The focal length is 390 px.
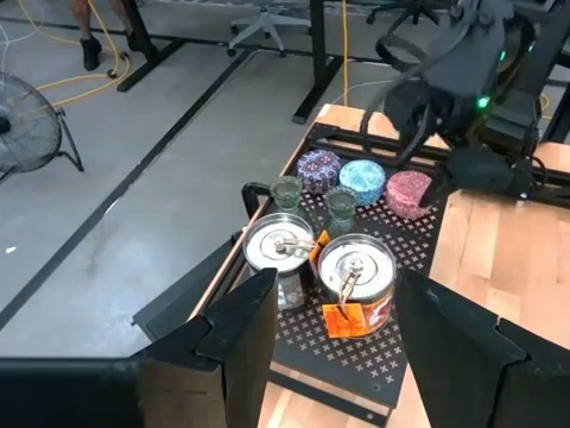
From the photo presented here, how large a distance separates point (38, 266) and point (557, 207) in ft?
6.471

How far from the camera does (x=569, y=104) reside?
4.685ft

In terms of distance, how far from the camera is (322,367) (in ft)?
1.316

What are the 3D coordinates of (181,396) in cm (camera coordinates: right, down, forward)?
(-1.2, 2.0, 4.3)

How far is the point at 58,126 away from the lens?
6.929 feet

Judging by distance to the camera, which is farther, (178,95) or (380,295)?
(178,95)

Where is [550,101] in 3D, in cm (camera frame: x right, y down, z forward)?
(153.0, -64.7, 213.9)

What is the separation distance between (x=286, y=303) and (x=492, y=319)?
1.211ft

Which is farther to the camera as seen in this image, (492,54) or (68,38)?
(68,38)

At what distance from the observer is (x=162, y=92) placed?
2680mm

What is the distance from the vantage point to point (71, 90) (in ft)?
9.199

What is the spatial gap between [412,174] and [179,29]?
3.349 m

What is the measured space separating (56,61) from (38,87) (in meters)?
0.362

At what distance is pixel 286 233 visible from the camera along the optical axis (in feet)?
1.339

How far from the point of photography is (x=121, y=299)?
63.48 inches

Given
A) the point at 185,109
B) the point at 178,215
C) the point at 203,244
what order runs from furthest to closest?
the point at 185,109, the point at 178,215, the point at 203,244

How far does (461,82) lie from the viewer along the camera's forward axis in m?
0.323

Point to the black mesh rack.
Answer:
(392, 345)
